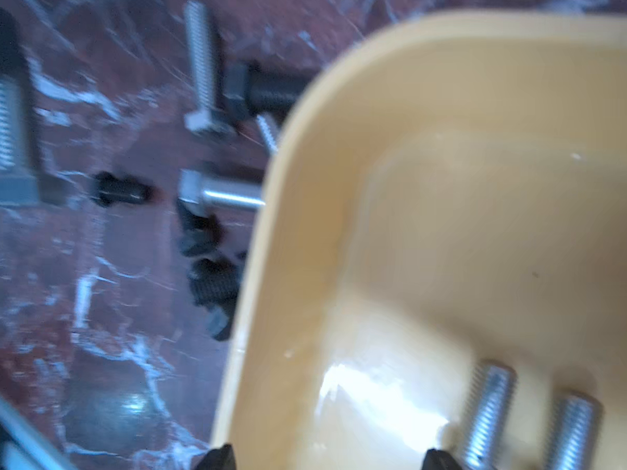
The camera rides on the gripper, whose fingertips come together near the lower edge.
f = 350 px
<question>Compared with the jaws, is the slim silver bolt at <206, 121> on the left or the right?</question>
<answer>left</answer>
<question>How far above or below the gripper's pointing line does the yellow tray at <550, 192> sit in the in-hand camera, in mm?</question>
<answer>50 up</answer>
<question>Compared with the jaws, is the yellow tray on the left or the right?</question>
<answer>right</answer>
<question>Tell me whether the jaws would still fall short of the yellow tray once pushed 200 mm along their axis. Reply YES or NO.</question>
<answer>NO.</answer>
